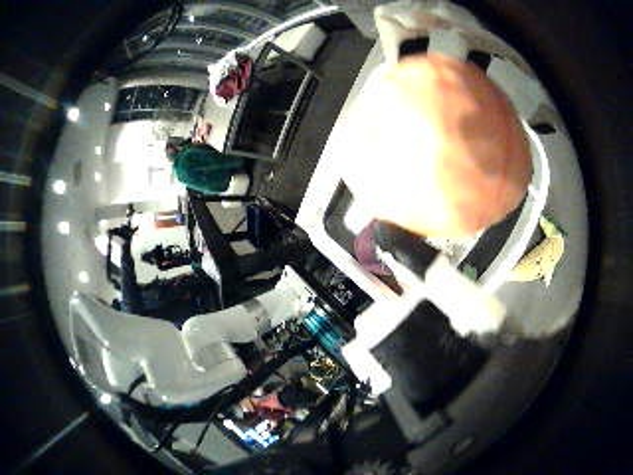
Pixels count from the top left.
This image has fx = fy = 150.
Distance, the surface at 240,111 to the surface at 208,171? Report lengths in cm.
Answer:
approximately 88.2 cm
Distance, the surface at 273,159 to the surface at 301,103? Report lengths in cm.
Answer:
approximately 66.2 cm
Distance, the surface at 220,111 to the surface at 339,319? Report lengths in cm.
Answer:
approximately 172.2 cm
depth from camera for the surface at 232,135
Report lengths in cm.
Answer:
approximately 86.0 cm
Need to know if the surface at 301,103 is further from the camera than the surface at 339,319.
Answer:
yep
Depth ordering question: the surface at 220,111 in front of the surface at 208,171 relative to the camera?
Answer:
yep
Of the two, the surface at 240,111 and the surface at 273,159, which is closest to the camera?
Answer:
the surface at 240,111
